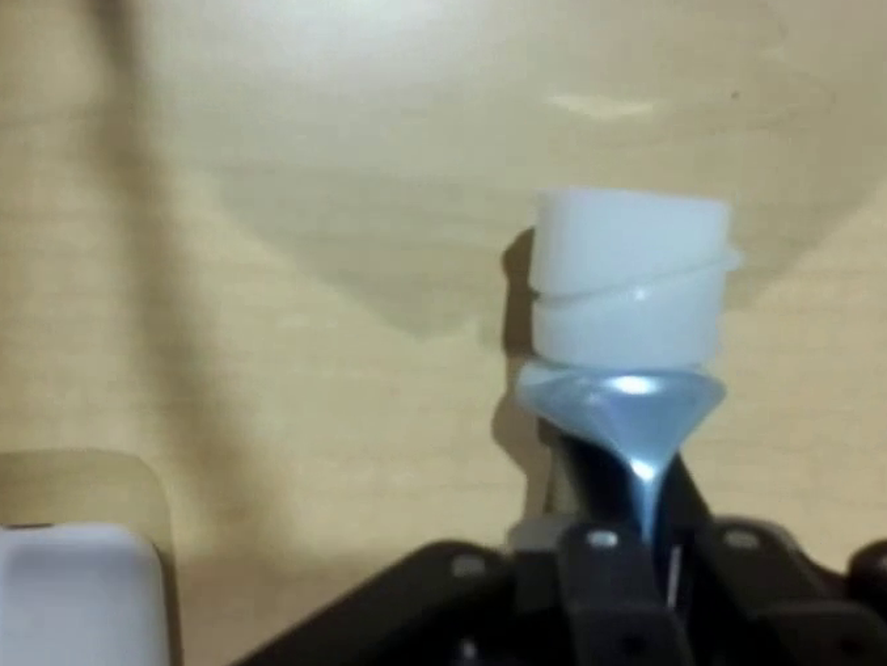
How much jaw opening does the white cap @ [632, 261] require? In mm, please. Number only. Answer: 30
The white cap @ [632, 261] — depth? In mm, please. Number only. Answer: 147
